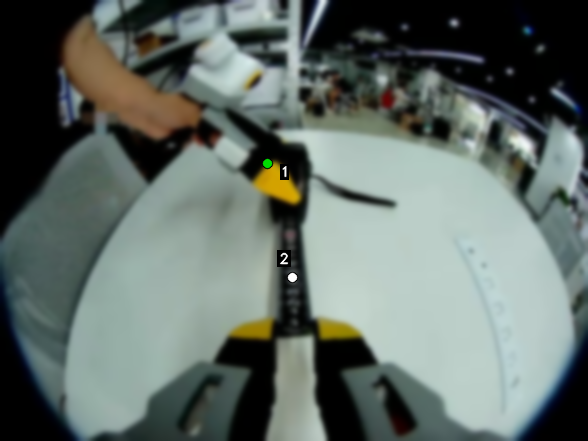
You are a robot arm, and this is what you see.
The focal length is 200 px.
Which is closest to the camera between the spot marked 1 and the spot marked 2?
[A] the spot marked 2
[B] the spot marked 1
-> A
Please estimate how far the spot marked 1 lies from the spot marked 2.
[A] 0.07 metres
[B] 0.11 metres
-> B
